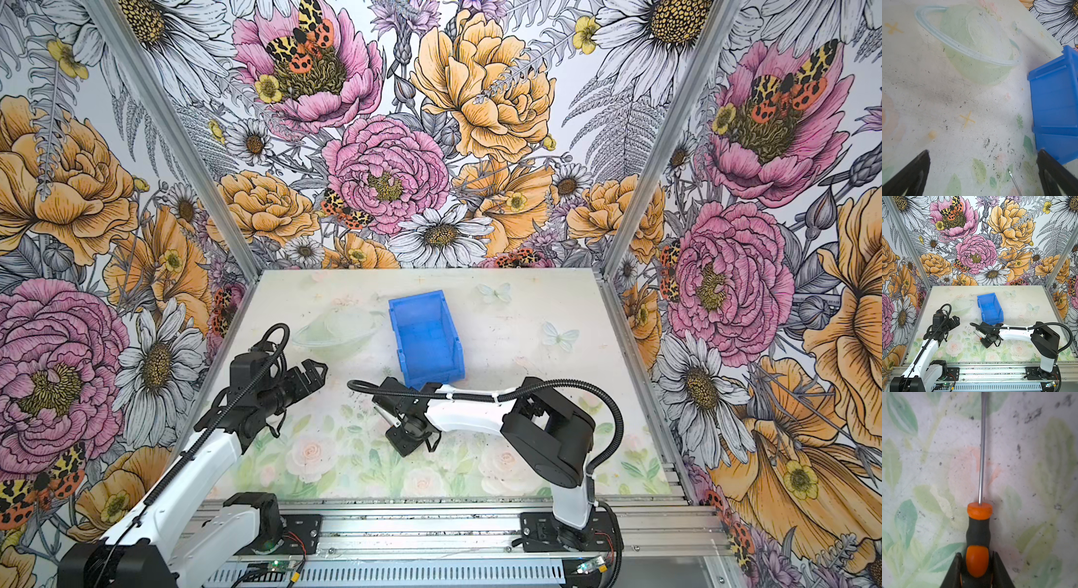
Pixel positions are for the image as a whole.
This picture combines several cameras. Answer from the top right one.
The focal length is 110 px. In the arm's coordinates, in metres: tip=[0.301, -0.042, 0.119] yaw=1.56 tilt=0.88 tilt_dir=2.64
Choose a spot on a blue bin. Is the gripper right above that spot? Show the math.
Blue bin: at (1069, 110)
Spot straight below the gripper: (950, 143)
Error right in the picture ~ 0.214 m
Error up in the picture ~ 0.054 m
Picture right, in the arm's axes = (cos(yaw), sin(yaw)) = (cos(1.56), sin(1.56)) = (0.011, 1.000)
Picture up, in the arm's axes = (-sin(yaw), cos(yaw)) = (-1.000, 0.011)
Move = error right * picture right + error up * picture up = 0.214 * (0.011, 1.000) + 0.054 * (-1.000, 0.011) = (-0.052, 0.215) m
Target = tip + move = (0.301, -0.042) + (-0.052, 0.215) = (0.249, 0.173) m
Distance to move = sqrt((-0.052)**2 + 0.215**2) = 0.221 m
Lined up (within 0.02 m)? 0.221 >= 0.02, so no
